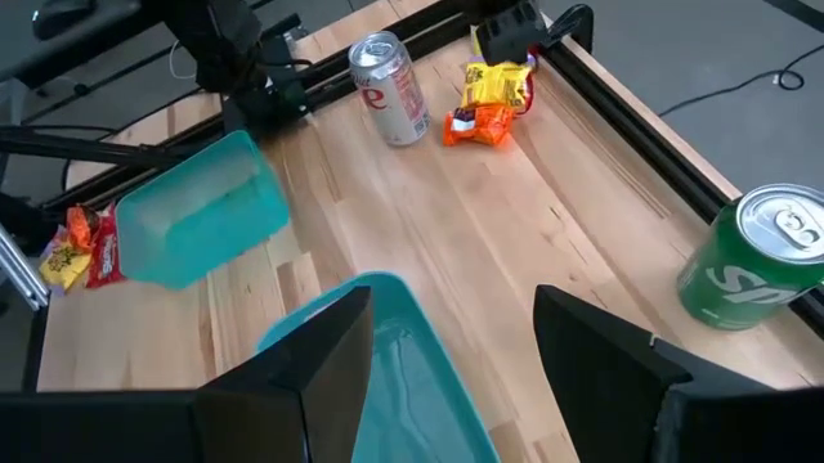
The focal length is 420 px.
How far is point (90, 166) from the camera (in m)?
0.667
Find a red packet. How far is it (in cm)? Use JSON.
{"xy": [104, 272], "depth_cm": 53.7}
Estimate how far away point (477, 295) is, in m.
0.403
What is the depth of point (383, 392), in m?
0.377
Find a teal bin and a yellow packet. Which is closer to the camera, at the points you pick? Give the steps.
Teal bin: at (201, 214), depth ≈ 55.3 cm
Yellow packet: at (496, 82), depth ≈ 48.8 cm
Compare the depths: 48.8 < 55.3
Closer: yellow packet
